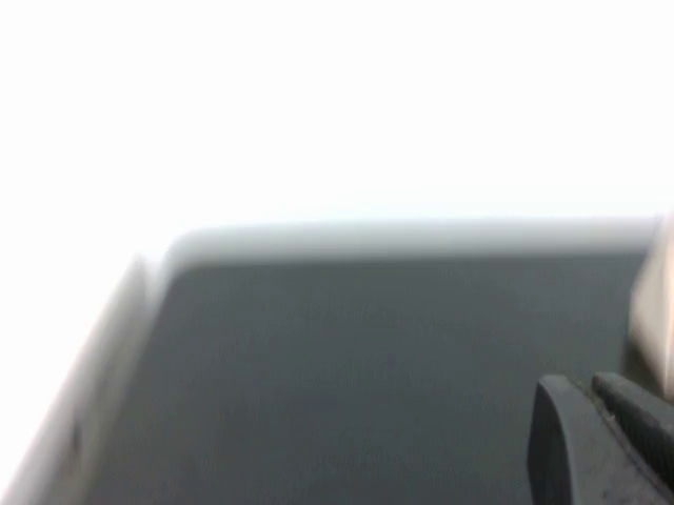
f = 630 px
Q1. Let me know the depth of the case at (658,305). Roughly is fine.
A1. In camera coordinates, the case at (658,305) has a depth of 44 centimeters.

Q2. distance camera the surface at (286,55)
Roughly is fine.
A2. In camera coordinates, the surface at (286,55) has a depth of 56 centimeters.

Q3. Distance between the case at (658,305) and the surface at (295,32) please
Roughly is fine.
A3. The case at (658,305) and the surface at (295,32) are 36 centimeters apart.

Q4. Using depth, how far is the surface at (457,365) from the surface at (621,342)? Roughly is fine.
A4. Taking depth into account, the surface at (457,365) and the surface at (621,342) are 12 centimeters apart.

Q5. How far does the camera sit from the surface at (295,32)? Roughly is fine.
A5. The surface at (295,32) has a depth from the camera of 55 centimeters.

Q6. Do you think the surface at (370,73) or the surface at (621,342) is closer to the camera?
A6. For the surface at (370,73) versus the surface at (621,342), closer to the camera is the surface at (621,342).

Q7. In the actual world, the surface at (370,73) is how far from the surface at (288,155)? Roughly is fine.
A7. The segment joining the surface at (370,73) and the surface at (288,155) has a length of 11 centimeters.

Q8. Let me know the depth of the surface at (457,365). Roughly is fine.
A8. The surface at (457,365) lies at roughly 45 centimeters from the camera.

